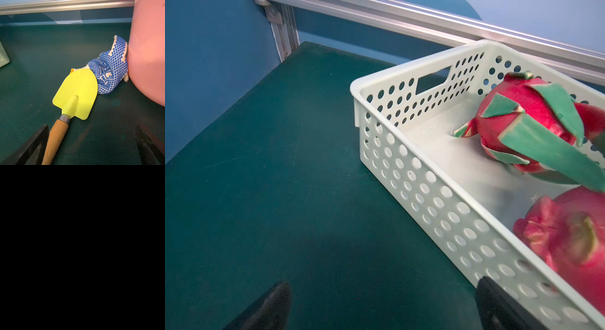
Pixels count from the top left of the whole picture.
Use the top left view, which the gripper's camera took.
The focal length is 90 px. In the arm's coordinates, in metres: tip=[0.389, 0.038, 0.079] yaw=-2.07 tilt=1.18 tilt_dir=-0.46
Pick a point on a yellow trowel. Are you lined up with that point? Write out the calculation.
Yellow trowel: pixel (77, 94)
Going straight down, the gripper lands at: (94, 143)
Error right in the image ≈ -0.030 m
Error up in the image ≈ 0.074 m
Image right, in the arm's axes = (cos(yaw), sin(yaw)) = (cos(-2.07), sin(-2.07)) = (-0.479, -0.878)
Image up, in the arm's axes = (-sin(yaw), cos(yaw)) = (0.878, -0.479)
Move = error right * image right + error up * image up = -0.030 * (-0.479, -0.878) + 0.074 * (0.878, -0.479) = (0.079, -0.009) m
New position = tip + move = (0.389, 0.038) + (0.079, -0.009) = (0.468, 0.029) m
Length of the move = sqrt(0.079^2 + (-0.009)^2) = 0.080 m
Lined up (within 0.02 m)? 0.080 >= 0.02, so no
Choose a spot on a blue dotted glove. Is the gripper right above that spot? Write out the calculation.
Blue dotted glove: pixel (110, 71)
Going straight down, the gripper lands at: (94, 143)
Error right in the image ≈ 0.037 m
Error up in the image ≈ 0.108 m
Image right, in the arm's axes = (cos(yaw), sin(yaw)) = (cos(-2.07), sin(-2.07)) = (-0.479, -0.878)
Image up, in the arm's axes = (-sin(yaw), cos(yaw)) = (0.878, -0.479)
Move = error right * image right + error up * image up = 0.037 * (-0.479, -0.878) + 0.108 * (0.878, -0.479) = (0.077, -0.084) m
New position = tip + move = (0.389, 0.038) + (0.077, -0.084) = (0.466, -0.046) m
Length of the move = sqrt(0.077^2 + (-0.084)^2) = 0.114 m
Lined up (within 0.02 m)? 0.114 >= 0.02, so no
